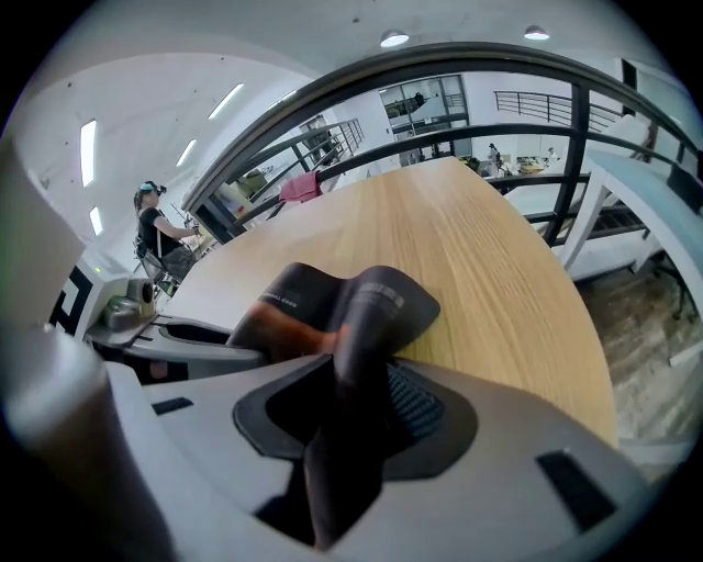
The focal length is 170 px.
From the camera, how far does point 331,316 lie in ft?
0.453

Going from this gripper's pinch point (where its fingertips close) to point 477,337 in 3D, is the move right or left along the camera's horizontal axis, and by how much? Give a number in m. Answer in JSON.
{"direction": "right", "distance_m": 0.091}

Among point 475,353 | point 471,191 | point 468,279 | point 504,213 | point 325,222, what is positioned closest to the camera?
point 475,353

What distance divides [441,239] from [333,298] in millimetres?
124

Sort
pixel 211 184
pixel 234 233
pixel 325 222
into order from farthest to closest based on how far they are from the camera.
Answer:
pixel 234 233, pixel 211 184, pixel 325 222

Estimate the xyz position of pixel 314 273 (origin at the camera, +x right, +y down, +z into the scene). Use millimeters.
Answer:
(-38, -2, 152)

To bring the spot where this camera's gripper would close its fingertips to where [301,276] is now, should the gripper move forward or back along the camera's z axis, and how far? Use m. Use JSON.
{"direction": "forward", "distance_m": 0.042}

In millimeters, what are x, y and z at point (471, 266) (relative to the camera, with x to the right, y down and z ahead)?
(102, -9, 129)

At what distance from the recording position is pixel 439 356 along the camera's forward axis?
0.326ft

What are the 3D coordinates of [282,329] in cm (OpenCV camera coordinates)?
(-6.4, 4.8, 13.6)

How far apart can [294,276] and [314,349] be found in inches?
2.67

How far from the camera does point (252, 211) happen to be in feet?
1.826

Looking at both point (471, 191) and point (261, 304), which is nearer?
point (261, 304)

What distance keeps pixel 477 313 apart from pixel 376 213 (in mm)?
188

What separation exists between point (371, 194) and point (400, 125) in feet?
23.663

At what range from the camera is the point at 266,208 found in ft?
1.741

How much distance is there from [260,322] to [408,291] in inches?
5.01

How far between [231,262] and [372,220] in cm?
38.4

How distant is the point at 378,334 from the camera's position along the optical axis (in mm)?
105

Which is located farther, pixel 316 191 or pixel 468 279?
pixel 316 191

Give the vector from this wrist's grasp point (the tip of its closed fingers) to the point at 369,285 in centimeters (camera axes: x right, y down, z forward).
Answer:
(1.7, -4.6, 1.3)

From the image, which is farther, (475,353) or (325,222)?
(325,222)

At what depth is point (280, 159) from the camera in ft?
10.931

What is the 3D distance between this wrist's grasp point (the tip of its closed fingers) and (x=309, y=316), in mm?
48

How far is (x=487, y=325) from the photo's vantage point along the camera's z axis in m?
0.097

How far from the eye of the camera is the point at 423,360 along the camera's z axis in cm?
10.2

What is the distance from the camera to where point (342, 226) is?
0.250m
